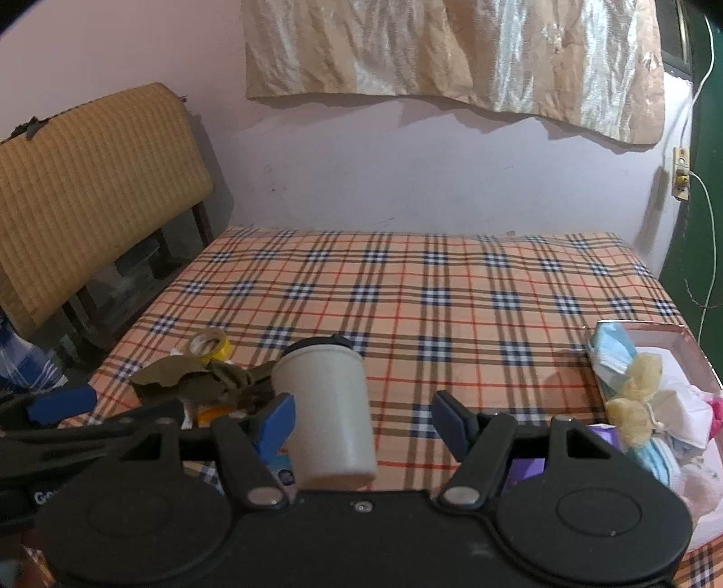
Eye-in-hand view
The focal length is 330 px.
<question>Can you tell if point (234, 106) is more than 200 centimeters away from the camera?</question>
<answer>no</answer>
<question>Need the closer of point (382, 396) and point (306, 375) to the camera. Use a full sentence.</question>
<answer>Between point (306, 375) and point (382, 396), the nearer to the camera turns out to be point (306, 375).</answer>
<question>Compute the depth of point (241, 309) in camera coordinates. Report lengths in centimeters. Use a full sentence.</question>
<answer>Along the camera's viewing axis, point (241, 309) is 47.7 centimeters out.</answer>
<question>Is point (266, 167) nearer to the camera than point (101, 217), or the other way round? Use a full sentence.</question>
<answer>Of point (266, 167) and point (101, 217), the one nearer the lens is point (101, 217).</answer>
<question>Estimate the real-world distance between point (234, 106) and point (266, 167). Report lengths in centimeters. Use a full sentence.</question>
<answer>Going straight from point (234, 106) to point (266, 167) covers 26.2 centimeters.</answer>
